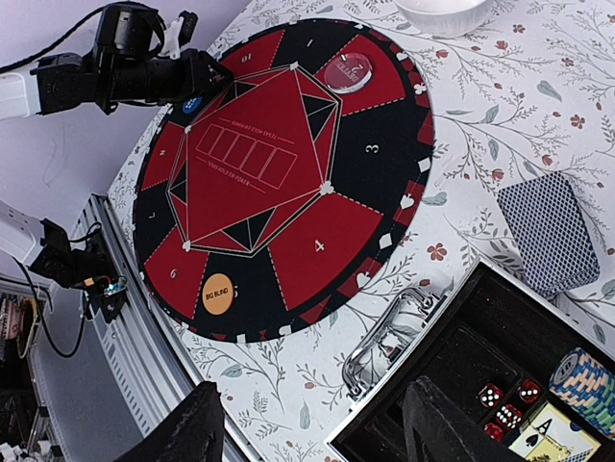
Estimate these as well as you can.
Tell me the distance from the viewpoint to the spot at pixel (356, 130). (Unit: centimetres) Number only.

34.5

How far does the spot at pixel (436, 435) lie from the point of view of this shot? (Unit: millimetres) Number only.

70

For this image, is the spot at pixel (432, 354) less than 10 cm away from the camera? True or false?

False

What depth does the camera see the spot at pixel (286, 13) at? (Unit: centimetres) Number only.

47.5

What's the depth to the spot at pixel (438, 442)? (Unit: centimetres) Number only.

6.8

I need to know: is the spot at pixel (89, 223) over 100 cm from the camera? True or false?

False

